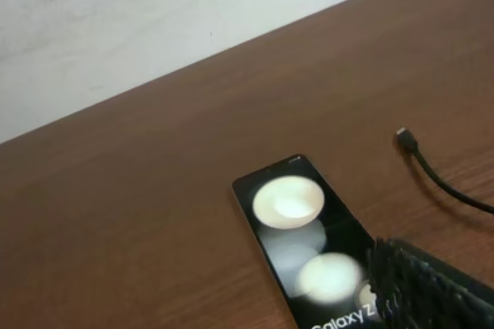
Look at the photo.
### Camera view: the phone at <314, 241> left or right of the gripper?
right

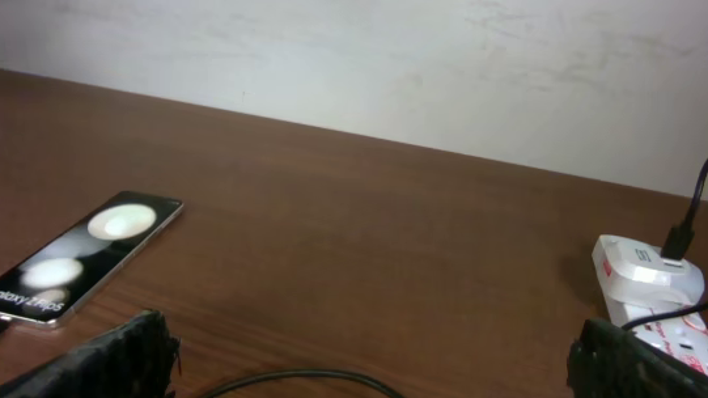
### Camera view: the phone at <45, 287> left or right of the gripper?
left

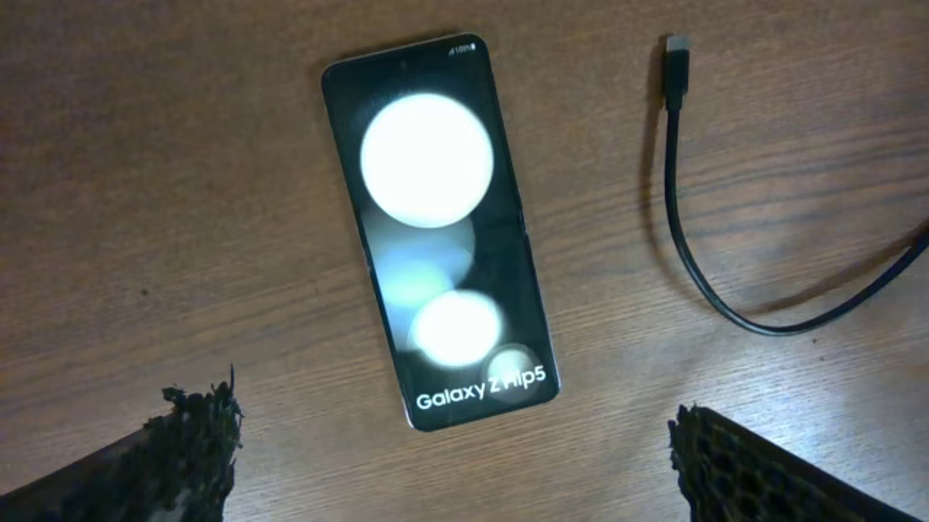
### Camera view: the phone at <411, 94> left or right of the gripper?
left

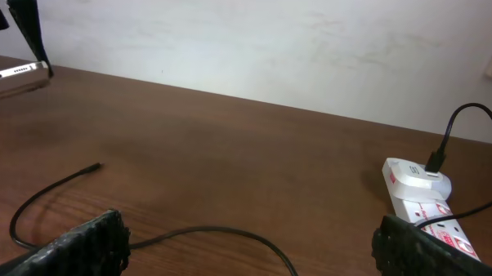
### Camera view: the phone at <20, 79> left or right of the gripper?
left

